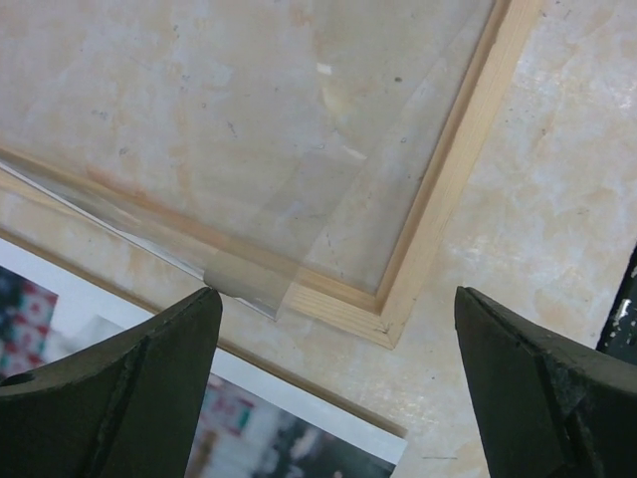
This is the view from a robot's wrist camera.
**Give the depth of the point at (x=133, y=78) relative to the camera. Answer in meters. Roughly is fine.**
Roughly 0.26 m from the viewpoint.

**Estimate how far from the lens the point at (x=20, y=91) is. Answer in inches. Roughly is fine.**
11 in, roughly.

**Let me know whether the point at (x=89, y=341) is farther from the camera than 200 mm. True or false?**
true

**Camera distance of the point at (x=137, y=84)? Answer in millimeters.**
256 mm from the camera.

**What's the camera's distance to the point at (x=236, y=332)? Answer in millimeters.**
262 mm, roughly.

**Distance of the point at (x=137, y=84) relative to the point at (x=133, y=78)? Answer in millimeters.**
It's about 4 mm.

